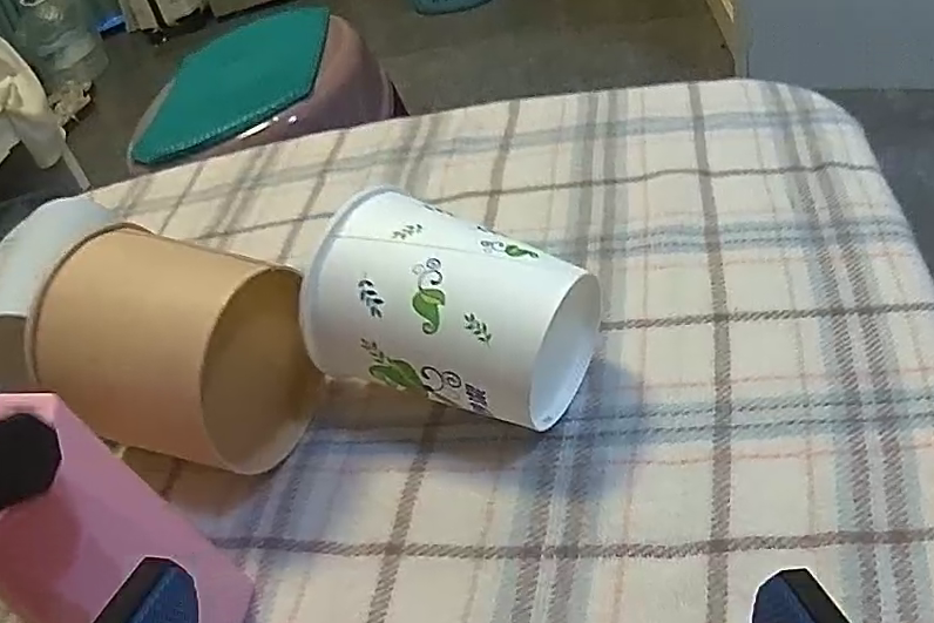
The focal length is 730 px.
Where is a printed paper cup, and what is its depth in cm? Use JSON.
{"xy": [422, 300], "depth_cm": 21.6}
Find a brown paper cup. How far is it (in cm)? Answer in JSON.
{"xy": [175, 347], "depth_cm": 20.6}
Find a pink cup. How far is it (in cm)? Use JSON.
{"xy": [58, 554], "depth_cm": 15.5}
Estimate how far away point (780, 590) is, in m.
0.099
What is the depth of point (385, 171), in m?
0.378
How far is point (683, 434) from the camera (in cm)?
22.7
